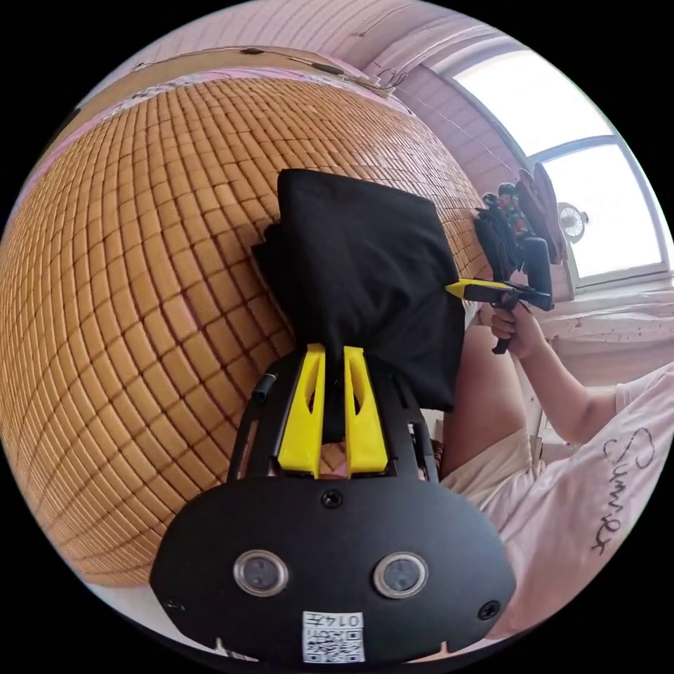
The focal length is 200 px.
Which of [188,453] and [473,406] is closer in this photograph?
[188,453]

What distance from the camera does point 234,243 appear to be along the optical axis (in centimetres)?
19.7

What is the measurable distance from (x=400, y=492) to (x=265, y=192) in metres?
0.34

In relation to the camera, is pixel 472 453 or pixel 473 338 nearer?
pixel 472 453

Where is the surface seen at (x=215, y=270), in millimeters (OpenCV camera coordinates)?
(-138, -81, 185)

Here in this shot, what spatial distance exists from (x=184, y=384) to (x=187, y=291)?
0.10 meters

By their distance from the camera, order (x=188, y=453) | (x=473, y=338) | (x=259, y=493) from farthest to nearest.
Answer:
(x=473, y=338) > (x=188, y=453) > (x=259, y=493)

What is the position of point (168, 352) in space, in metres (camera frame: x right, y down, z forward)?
(-0.173, 0.008, 0.154)

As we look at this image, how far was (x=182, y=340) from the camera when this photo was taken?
0.534ft

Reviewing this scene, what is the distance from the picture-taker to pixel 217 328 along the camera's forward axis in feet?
0.60

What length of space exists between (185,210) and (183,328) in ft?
0.51

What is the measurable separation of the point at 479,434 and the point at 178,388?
520 mm

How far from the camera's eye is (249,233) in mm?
207

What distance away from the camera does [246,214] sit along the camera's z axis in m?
0.21

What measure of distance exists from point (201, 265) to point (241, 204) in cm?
10.6

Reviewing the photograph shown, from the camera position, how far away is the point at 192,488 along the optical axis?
0.14 m

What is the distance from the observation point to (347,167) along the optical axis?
0.31m

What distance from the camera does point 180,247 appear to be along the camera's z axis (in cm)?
16.4

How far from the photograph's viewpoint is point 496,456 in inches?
11.16

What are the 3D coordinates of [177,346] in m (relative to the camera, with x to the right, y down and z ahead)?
(-0.165, 0.003, 0.159)

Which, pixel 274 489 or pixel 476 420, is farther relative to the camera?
pixel 476 420

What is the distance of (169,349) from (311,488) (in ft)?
0.65

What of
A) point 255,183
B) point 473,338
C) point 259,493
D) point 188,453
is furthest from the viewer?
point 473,338
